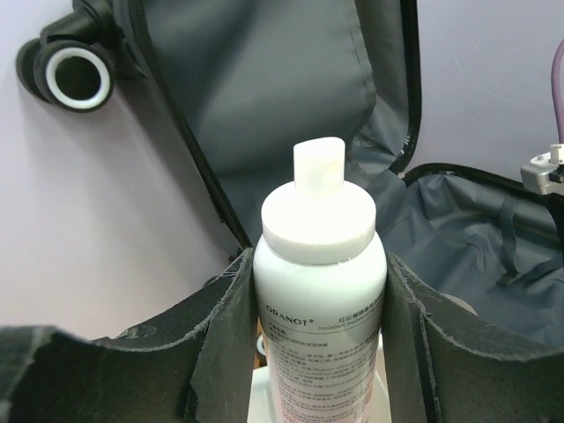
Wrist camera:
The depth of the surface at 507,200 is 23.4 in.
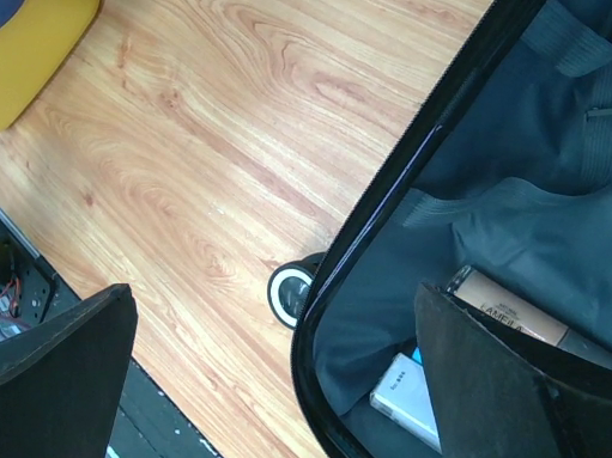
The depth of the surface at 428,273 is 13.4 in.
